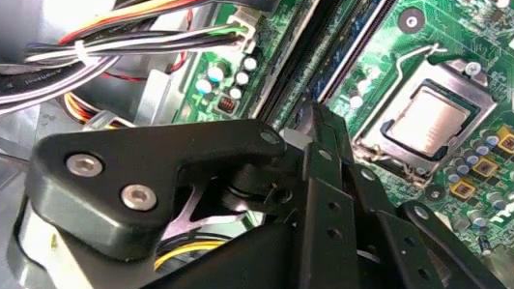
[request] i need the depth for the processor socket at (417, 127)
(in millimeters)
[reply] Somewhere near 200mm.
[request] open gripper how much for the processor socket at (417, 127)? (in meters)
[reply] Around 0.065m, I'd say.
